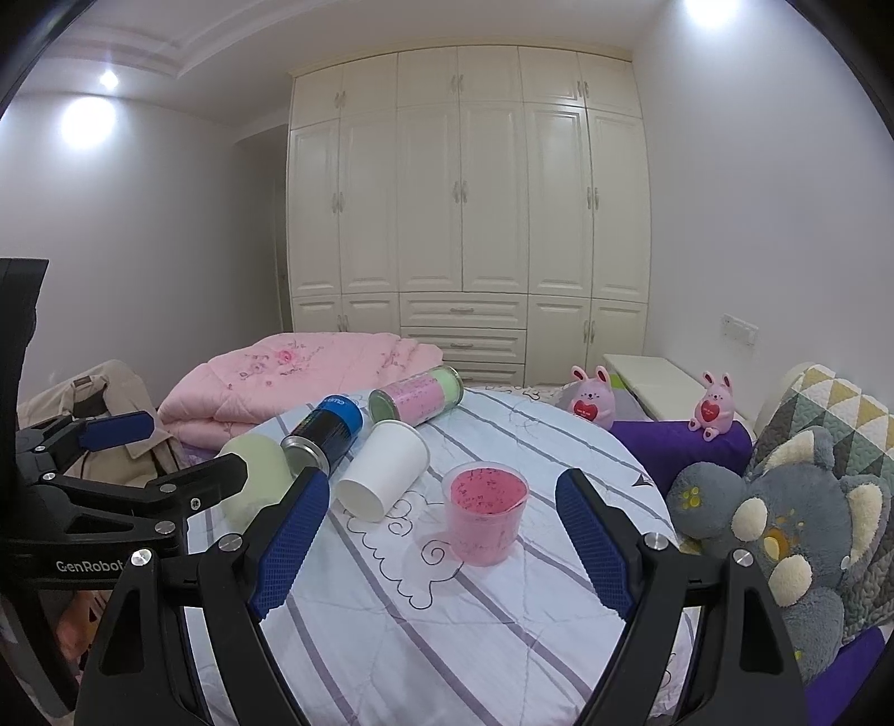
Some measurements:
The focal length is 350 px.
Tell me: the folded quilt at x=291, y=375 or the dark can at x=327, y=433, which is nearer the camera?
the dark can
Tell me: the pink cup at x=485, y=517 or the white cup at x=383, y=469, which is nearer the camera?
the pink cup
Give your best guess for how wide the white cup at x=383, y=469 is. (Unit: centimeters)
5.8 cm
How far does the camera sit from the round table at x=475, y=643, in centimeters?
17.9 cm
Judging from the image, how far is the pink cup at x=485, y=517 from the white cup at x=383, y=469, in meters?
0.114 m
